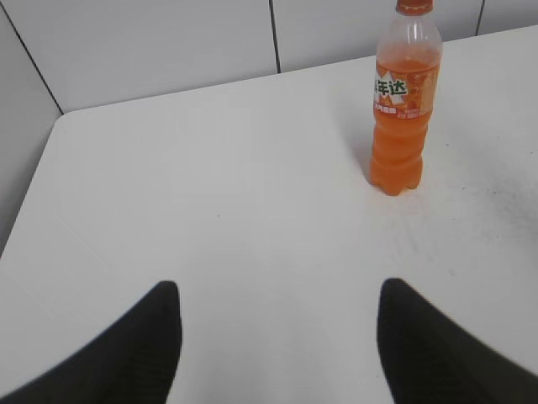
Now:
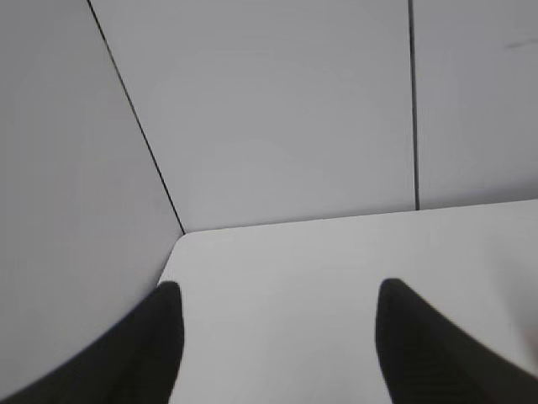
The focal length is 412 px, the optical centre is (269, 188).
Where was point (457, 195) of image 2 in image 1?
[309, 57]
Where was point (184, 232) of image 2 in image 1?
[62, 112]
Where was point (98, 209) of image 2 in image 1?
out of view
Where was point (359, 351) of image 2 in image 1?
[231, 172]
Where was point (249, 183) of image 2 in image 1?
[122, 56]
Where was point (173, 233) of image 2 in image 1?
[51, 113]
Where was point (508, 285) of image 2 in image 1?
[342, 113]
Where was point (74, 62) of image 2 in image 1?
out of view
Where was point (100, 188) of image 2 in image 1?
out of view
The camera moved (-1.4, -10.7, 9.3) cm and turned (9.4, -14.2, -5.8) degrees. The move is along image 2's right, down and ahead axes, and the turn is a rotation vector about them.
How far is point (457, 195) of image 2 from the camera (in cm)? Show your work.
In image 1: (309, 57)
Lens distortion: small
Without the rotation = (309, 57) rotated by (-9.4, 14.2, 5.8) degrees = (424, 133)
Disparity in y = 133 - 195 = -62 px
Pixels from centre = 133 - 188 = -55 px
Depth = (focal length × move down - pixels from centre × move ahead) / disparity = (412 × (-10.7) - (-55) × 9.3) / (-62) = (-4408.4 - (-511.5)) / (-62) = -3896.9 / (-62) = 62.9 cm
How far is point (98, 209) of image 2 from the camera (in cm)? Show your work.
In image 1: out of view, so can't triangulate
Estimated depth ≈ 51.1 cm
